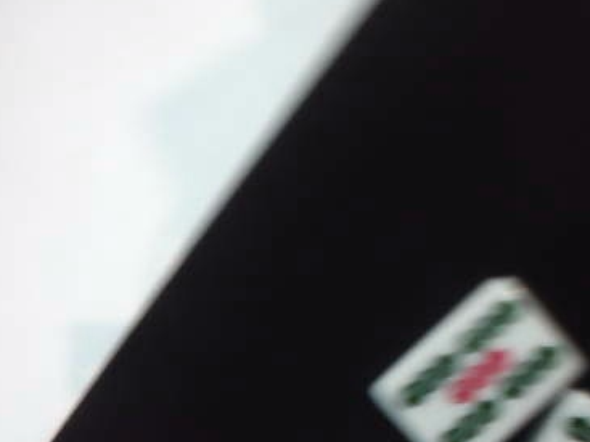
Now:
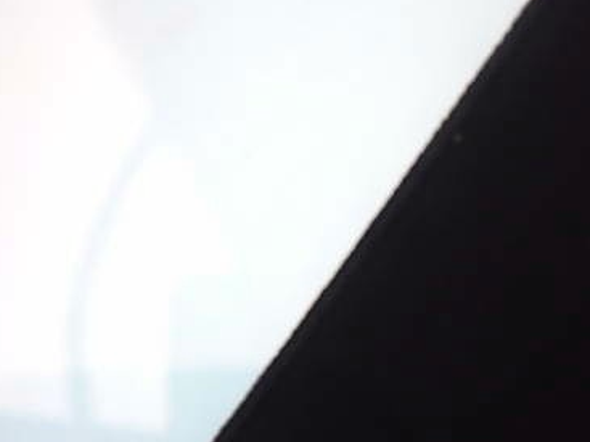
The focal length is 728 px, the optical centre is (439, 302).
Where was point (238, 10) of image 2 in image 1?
[101, 158]
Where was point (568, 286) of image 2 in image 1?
[278, 284]
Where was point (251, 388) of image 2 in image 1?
[115, 360]
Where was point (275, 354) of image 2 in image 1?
[128, 340]
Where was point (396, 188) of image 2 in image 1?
[191, 244]
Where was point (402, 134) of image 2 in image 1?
[193, 216]
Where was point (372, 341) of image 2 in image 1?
[181, 323]
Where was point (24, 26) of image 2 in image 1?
out of view
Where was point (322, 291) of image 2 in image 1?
[154, 302]
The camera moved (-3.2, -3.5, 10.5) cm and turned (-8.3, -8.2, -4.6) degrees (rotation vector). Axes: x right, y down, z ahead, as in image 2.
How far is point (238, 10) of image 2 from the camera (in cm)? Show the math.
Match in image 1: (101, 158)
Lens distortion: small
With the camera's turn undone = (101, 158) rotated by (8.3, 8.2, 4.6) degrees = (226, 33)
Shift in y = 33 − 10 = 23 px
Pixels from centre = 33 − 302 = -269 px
Depth = (focal length × move down − pixels from centre × move ahead) / shift = (728 × (-3.5) − (-269) × 10.5) / 23 = (-2548 − (-2824.5)) / 23 = 276.5 / 23 = 12.0 cm
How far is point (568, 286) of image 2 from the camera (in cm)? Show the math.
Match in image 1: (278, 284)
Lens distortion: small
With the camera's turn undone = (278, 284) rotated by (8.3, 8.2, 4.6) degrees = (389, 170)
Shift in x = 389 − 568 = -179 px
Pixels from centre = 389 − 439 = -50 px
Depth = (focal length × move right − pixels from centre × move ahead) / shift = (728 × (-3.2) − (-50) × 10.5) / (-179) = (-2329.6 − (-525)) / (-179) = -1804.6 / (-179) = 10.1 cm
